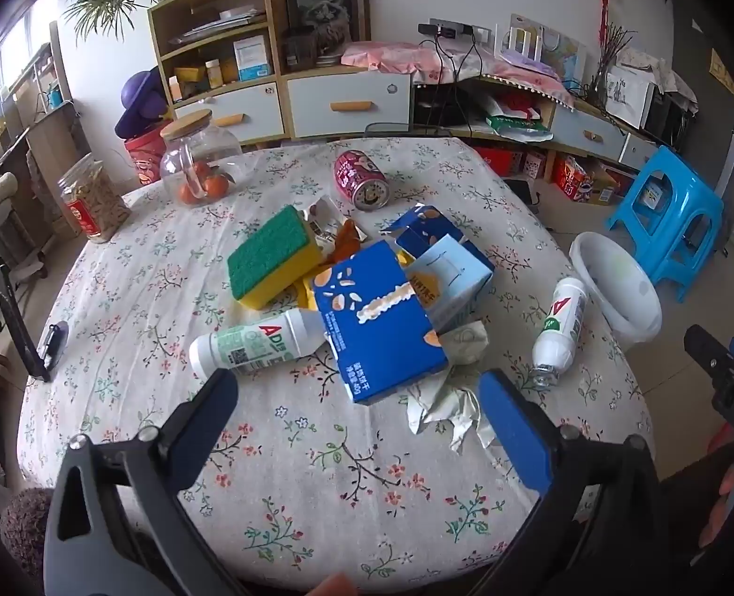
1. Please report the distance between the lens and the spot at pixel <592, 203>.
I'd say 0.938 m.
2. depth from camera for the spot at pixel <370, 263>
0.183 m, roughly.
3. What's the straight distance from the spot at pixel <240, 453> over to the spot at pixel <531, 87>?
Best guess: 1.135 m.
